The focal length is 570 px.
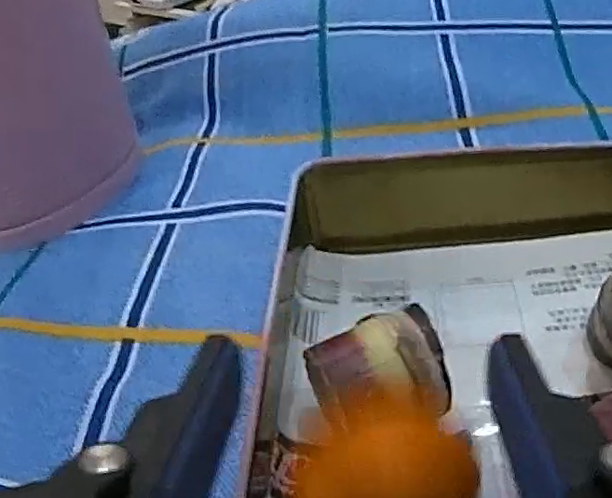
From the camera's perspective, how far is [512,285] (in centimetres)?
21.0

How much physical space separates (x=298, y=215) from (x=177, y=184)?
0.124 m

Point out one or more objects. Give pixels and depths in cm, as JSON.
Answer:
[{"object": "round orange mandarin", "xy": [384, 485], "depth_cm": 10.8}]

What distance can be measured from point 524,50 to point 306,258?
0.212 m

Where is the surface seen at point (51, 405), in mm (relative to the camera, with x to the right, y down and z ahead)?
(-95, 59, 192)

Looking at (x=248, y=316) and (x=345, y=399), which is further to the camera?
(x=248, y=316)

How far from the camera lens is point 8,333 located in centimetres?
22.5

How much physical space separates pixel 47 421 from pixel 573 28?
14.49 inches

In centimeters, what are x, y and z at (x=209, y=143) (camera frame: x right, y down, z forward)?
(-5.9, -6.3, 33.6)

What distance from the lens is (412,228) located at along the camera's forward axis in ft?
0.765

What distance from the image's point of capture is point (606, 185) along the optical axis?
0.682 feet

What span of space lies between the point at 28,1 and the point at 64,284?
135 mm

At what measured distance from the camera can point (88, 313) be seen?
230 millimetres

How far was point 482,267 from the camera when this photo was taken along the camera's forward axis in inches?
8.70

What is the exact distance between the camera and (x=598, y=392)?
0.166 metres

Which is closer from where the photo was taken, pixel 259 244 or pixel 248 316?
pixel 248 316

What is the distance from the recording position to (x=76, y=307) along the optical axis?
23.5 centimetres

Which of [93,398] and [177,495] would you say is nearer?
[177,495]
